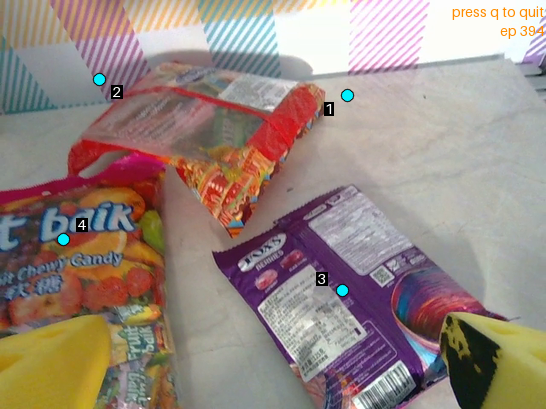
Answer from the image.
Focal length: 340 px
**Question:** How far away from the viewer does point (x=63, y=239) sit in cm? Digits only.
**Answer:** 23.6

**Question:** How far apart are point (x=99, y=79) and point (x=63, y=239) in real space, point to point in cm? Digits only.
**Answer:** 32.1

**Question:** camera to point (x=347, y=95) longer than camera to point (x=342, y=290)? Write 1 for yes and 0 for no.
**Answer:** 1

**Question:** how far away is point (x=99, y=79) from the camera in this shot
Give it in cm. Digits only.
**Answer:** 46.8

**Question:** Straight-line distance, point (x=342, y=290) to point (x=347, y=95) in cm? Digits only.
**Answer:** 26.1

